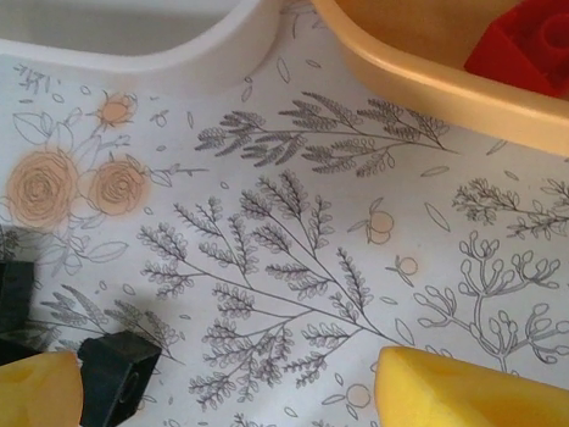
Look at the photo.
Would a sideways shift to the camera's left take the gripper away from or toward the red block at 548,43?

Away from

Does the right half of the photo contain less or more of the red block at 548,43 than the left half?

More

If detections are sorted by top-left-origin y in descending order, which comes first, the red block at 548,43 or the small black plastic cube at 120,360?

The small black plastic cube

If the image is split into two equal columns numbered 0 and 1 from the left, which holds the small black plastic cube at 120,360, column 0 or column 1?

Column 0

